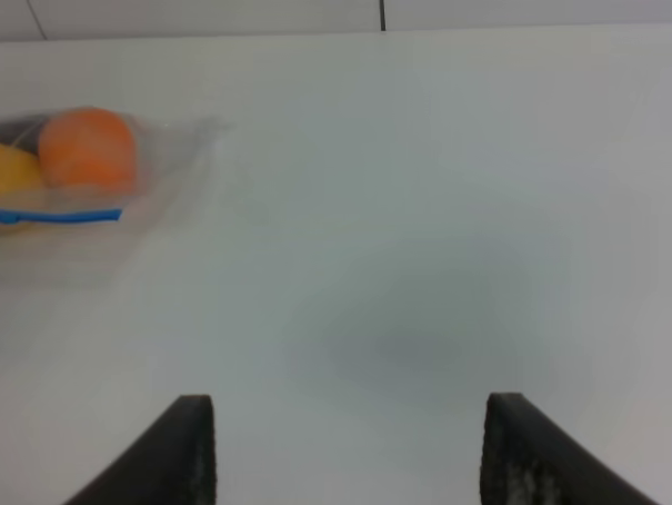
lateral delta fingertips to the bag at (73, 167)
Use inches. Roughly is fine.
For the bag at (73, 167): 7 inches left.
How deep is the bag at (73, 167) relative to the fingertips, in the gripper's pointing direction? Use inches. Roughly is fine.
Roughly 16 inches ahead of the tips.
